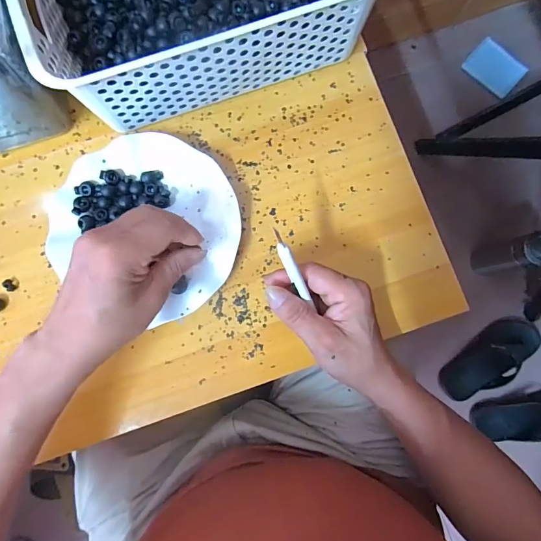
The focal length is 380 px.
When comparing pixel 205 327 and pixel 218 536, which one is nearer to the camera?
pixel 218 536

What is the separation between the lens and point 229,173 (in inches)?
15.66

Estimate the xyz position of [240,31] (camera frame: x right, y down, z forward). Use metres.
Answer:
(-0.024, -0.191, 0.301)

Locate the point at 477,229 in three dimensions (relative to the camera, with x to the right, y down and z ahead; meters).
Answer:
(0.493, -0.099, 0.900)

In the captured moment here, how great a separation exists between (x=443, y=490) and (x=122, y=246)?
0.36 metres

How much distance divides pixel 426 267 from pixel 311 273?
14.5 cm

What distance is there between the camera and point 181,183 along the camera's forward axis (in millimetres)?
389

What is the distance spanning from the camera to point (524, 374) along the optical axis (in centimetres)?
86.4

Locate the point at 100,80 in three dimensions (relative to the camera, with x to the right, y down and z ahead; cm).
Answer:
(-13.7, -15.3, 30.3)

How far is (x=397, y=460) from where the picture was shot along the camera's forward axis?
40.3cm

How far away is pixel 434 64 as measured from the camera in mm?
938

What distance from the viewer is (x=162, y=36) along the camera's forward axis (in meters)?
0.34

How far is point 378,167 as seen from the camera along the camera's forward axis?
396mm

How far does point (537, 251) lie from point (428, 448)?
553 mm

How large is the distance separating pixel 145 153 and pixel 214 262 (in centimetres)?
13.2

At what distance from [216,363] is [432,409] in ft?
0.66

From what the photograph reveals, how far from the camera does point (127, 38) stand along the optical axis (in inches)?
13.71

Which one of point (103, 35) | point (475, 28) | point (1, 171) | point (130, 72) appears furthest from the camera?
point (475, 28)

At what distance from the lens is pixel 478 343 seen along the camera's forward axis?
2.744 ft

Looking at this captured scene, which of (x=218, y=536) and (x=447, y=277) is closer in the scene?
(x=218, y=536)

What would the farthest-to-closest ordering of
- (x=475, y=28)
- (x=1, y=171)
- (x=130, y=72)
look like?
(x=475, y=28)
(x=1, y=171)
(x=130, y=72)

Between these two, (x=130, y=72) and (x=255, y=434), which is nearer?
(x=130, y=72)

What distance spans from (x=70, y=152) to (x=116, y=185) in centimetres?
7.3
